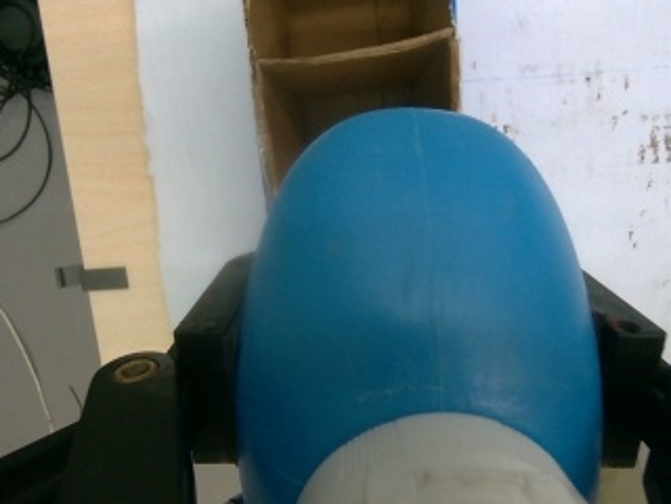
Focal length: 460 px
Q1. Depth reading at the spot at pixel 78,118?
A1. approximately 16.5 in

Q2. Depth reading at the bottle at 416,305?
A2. approximately 2.6 in

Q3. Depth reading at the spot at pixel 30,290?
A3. approximately 45.9 in

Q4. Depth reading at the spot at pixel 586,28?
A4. approximately 14.3 in

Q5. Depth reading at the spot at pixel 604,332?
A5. approximately 3.0 in

